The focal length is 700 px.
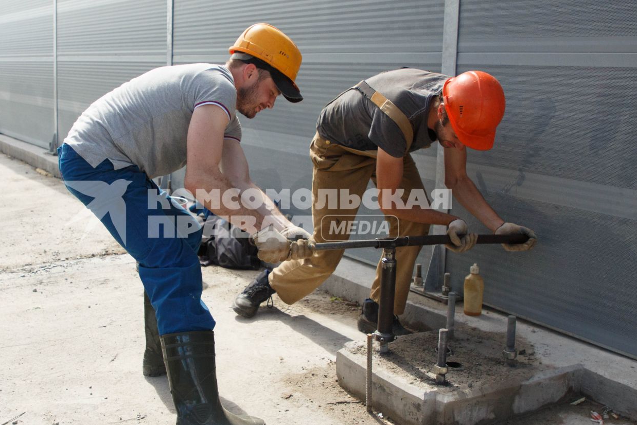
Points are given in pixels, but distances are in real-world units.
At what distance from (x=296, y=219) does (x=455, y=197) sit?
180 centimetres

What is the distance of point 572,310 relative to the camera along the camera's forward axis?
12.2 feet

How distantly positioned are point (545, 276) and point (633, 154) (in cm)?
79

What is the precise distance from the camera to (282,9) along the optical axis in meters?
5.50

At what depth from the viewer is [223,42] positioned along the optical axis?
246 inches

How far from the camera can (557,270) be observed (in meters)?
3.77

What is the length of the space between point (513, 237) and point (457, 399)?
1076 mm

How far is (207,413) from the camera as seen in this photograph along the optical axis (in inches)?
107

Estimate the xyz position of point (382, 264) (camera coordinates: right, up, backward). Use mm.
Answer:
(292, -242, -3277)

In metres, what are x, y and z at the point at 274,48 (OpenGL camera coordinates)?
(-0.19, 0.69, -2.91)

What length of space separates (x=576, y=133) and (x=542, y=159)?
225 mm

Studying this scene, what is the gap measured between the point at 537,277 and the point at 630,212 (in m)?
0.63

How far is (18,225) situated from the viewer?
620 cm

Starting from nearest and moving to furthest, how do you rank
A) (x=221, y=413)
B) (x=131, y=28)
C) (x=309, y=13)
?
(x=221, y=413)
(x=309, y=13)
(x=131, y=28)

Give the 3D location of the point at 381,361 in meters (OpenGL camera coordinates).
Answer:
(0.28, -0.68, -3.21)

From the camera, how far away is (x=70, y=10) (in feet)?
31.1

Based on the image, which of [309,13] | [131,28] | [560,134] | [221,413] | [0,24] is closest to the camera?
[221,413]

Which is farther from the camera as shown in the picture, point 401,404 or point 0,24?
point 0,24

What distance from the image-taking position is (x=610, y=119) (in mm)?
3451

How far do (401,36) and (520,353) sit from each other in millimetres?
2065

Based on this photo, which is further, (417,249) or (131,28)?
(131,28)

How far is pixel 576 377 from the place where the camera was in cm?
336
